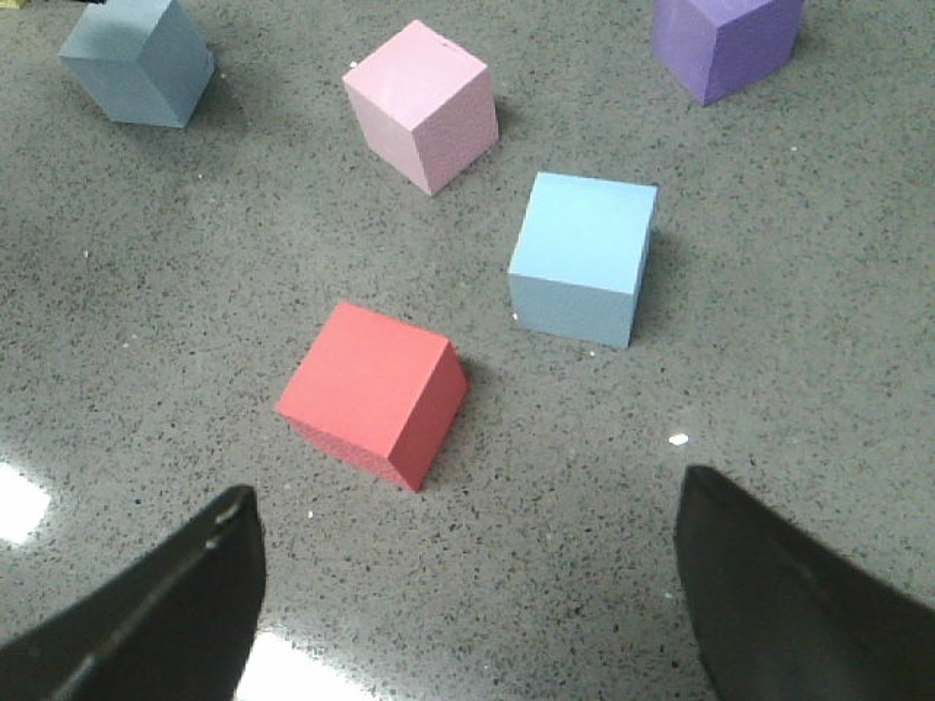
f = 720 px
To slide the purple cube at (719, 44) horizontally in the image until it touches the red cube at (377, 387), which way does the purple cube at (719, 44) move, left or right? left
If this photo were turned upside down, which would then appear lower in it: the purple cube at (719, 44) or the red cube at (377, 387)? the purple cube
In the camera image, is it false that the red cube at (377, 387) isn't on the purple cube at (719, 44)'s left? yes
